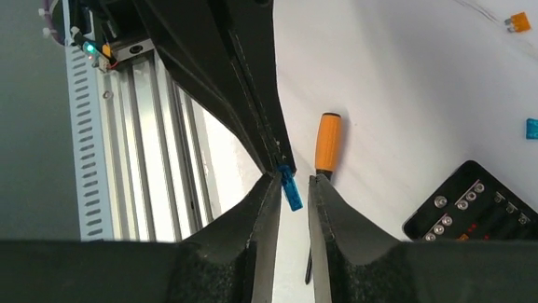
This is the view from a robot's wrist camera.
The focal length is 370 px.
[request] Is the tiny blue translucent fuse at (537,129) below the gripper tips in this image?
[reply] no
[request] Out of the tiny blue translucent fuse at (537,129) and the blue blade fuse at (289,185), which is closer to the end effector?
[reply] blue blade fuse
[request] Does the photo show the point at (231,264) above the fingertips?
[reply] no
